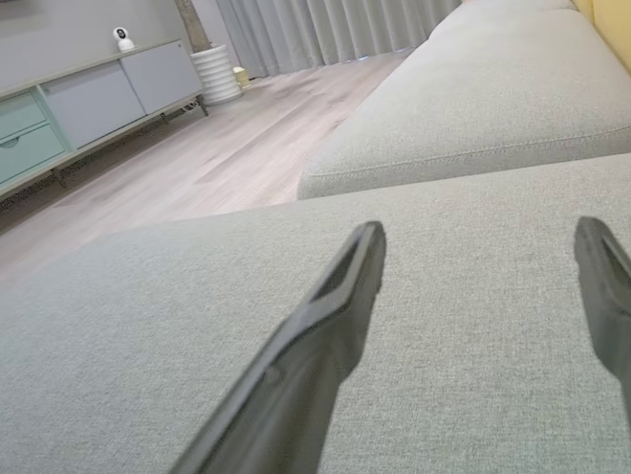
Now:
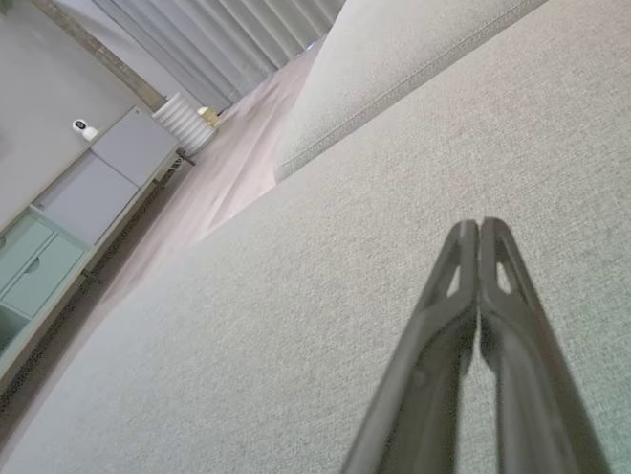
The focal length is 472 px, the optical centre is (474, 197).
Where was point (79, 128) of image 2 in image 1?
[119, 36]
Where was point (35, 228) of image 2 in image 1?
[31, 109]
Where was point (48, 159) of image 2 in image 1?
[75, 51]
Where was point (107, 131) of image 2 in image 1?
[143, 51]
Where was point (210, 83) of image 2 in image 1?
[257, 49]
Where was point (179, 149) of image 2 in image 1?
[199, 95]
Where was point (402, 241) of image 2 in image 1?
[448, 348]
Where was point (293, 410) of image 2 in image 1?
out of view
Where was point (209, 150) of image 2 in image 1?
[227, 109]
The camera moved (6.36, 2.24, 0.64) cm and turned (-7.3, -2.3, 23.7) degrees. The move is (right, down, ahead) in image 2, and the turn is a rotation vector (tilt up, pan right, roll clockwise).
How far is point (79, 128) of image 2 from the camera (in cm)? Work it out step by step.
In image 1: (119, 36)
Lens distortion: too large to triangulate
Depth by eye ≈ 265.9 cm
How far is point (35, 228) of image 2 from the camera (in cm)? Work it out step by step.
In image 1: (31, 109)
Lens distortion: too large to triangulate
Depth by eye ≈ 202.1 cm
